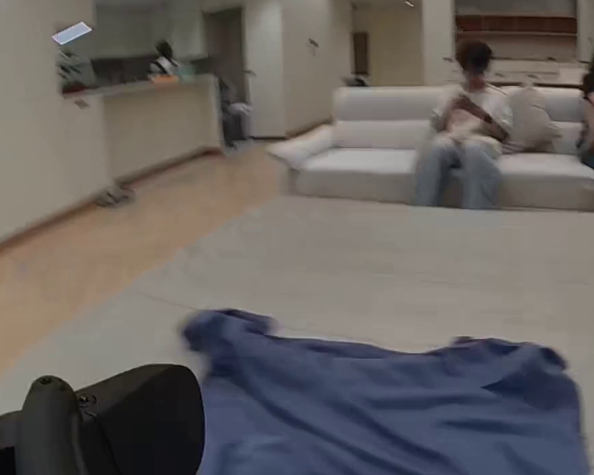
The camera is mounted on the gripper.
Which one is more in the foreground, the spot at pixel (392, 181) or the spot at pixel (260, 263)? spot at pixel (260, 263)
Which one is more in the foreground, the spot at pixel (250, 183) or the spot at pixel (312, 103)? spot at pixel (250, 183)
Which one is more in the foreground, the spot at pixel (424, 93) or the spot at pixel (224, 57)? spot at pixel (424, 93)
How far into the scene is the spot at pixel (412, 155), counting from the camera (centimetres)? Number only. 220
